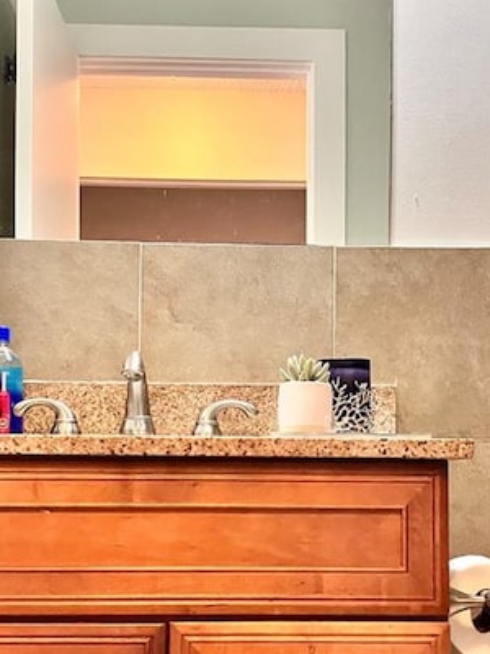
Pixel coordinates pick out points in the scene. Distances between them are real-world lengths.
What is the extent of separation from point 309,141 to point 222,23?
0.25 meters

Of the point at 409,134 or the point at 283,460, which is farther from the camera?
the point at 409,134

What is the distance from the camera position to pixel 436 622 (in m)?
1.10

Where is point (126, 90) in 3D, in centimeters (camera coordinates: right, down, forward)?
(-20, -39, 179)

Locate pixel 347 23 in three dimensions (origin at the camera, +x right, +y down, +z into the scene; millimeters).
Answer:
(173, -507, 1794)

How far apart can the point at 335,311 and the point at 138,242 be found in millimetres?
344

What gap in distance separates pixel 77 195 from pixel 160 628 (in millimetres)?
866

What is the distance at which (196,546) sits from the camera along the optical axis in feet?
3.63

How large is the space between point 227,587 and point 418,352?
2.28ft

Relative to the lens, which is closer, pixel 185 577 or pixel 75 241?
pixel 185 577

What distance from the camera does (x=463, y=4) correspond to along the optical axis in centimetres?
180

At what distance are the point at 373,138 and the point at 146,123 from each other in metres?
0.38

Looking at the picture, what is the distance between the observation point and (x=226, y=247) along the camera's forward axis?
172 cm

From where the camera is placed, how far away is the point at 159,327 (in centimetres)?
170

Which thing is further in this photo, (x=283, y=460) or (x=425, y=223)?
(x=425, y=223)

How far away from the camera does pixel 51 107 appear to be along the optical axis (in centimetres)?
177

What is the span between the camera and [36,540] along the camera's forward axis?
110 centimetres

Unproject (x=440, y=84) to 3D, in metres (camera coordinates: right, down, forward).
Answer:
(0.33, -0.41, 1.78)

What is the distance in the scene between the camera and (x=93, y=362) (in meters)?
1.68

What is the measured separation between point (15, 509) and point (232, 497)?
0.77 feet

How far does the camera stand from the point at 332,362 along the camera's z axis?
5.14ft
